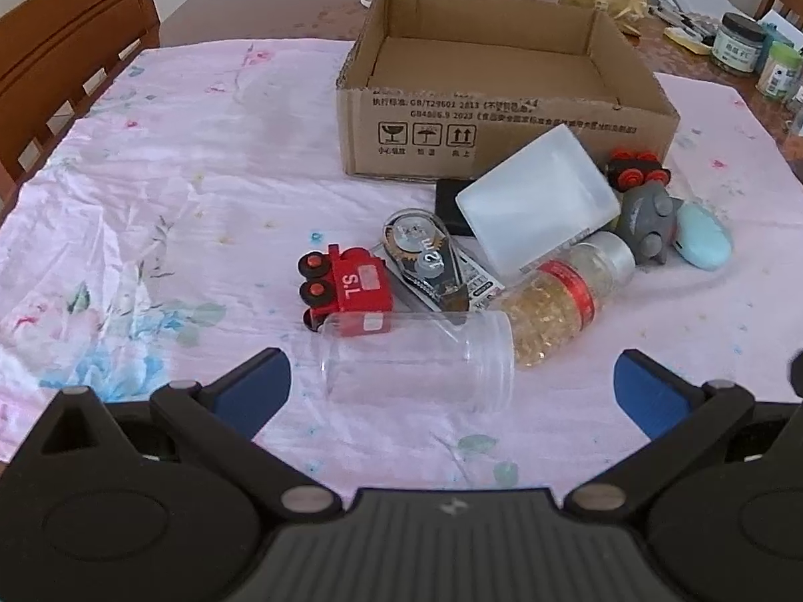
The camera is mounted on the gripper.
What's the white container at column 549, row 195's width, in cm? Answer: ~8.2 centimeters
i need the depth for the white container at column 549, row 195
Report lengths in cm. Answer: ~29.2 centimeters
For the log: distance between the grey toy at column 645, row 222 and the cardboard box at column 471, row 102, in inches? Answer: ~5.6 inches
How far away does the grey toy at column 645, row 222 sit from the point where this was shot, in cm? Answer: ~31.1 centimeters
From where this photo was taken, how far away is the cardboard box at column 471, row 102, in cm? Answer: ~32.6 centimeters
